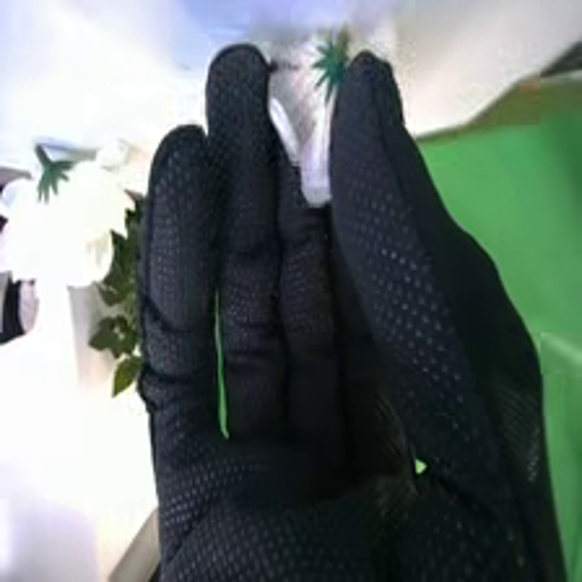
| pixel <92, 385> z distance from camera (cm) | 267 |
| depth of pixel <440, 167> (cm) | 106 |
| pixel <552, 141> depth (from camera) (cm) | 95 |
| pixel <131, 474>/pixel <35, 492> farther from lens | pixel <131, 474> |
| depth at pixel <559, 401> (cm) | 100 |
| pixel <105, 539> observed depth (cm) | 279 |
